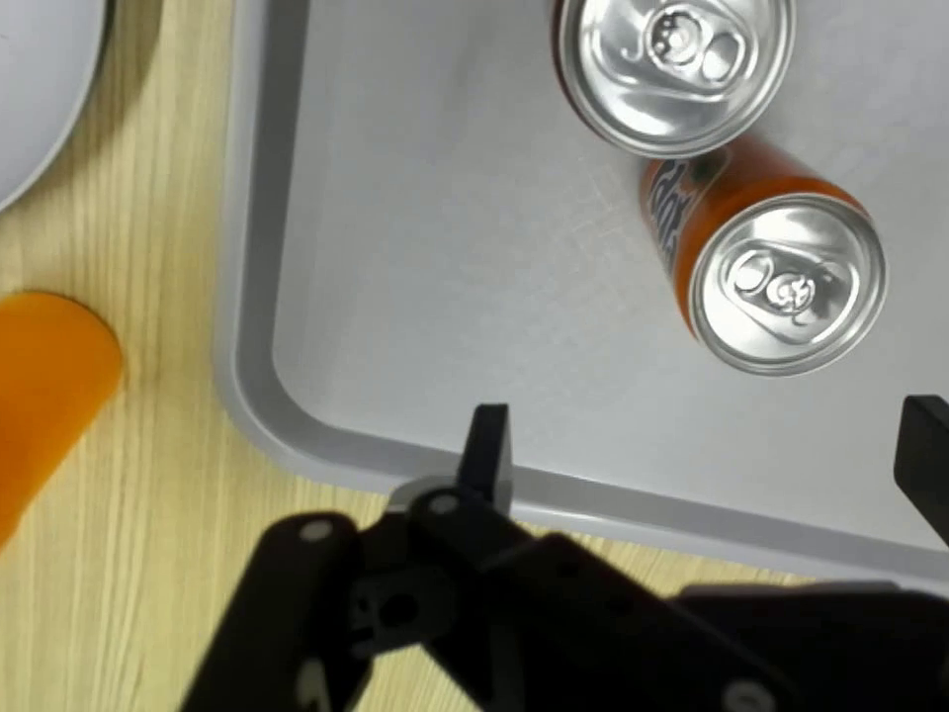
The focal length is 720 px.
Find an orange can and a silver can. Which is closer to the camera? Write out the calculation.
Orange can: pixel (766, 238), depth ≈ 18.9 cm
Silver can: pixel (669, 67), depth ≈ 16.7 cm
Comparison: 16.7 < 18.9
Answer: silver can
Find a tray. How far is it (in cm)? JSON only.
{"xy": [446, 285], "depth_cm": 30.1}
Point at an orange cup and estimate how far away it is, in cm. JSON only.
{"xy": [24, 357], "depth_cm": 26.2}
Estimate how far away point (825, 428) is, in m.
0.34
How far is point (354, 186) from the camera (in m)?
0.28
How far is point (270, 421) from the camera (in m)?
0.32
